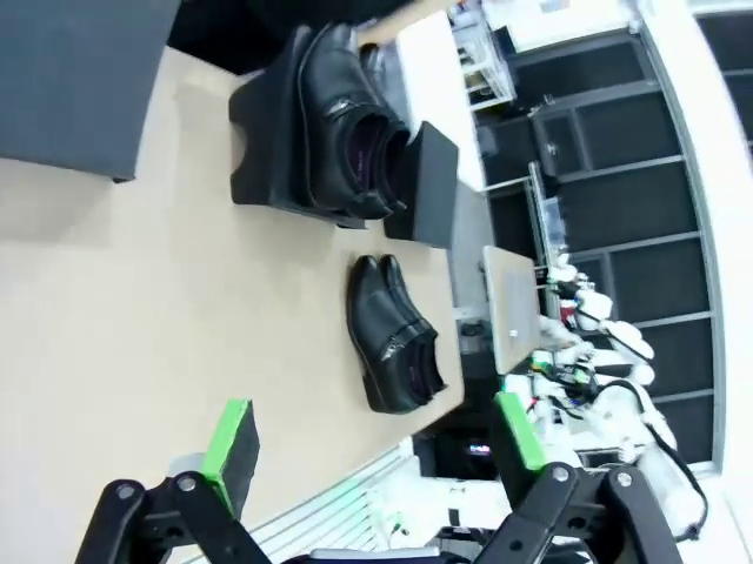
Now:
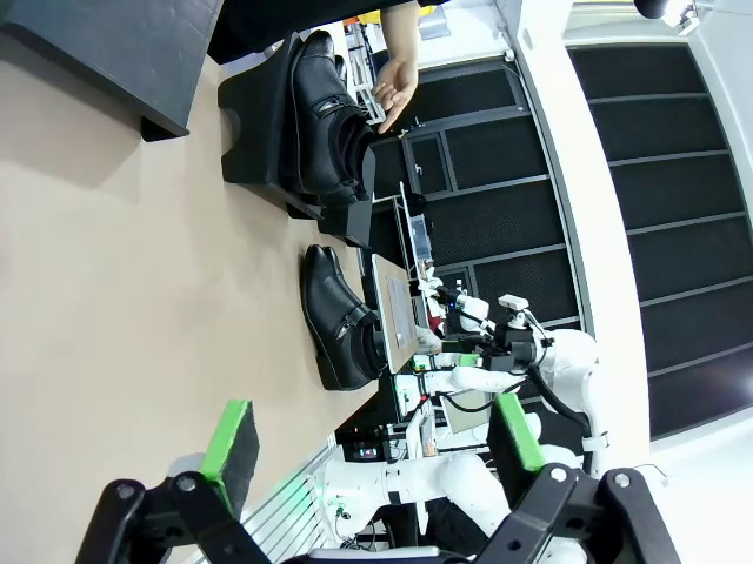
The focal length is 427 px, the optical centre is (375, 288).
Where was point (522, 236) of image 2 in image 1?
[658, 222]
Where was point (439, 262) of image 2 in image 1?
[574, 248]
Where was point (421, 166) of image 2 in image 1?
[554, 145]
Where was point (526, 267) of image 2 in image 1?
[661, 255]
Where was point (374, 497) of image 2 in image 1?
[437, 516]
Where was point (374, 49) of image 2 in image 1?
[494, 26]
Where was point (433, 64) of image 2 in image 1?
[560, 38]
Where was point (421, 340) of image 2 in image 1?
[548, 332]
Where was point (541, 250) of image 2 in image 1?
[677, 238]
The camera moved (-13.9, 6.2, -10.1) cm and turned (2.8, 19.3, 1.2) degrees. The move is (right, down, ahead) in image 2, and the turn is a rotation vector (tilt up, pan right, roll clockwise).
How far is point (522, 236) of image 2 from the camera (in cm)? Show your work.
In image 1: (658, 222)
Lens distortion: too large to triangulate
Estimated depth: about 469.0 cm
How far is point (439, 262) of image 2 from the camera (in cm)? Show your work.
In image 1: (574, 248)
Lens distortion: too large to triangulate
Estimated depth: about 497.5 cm
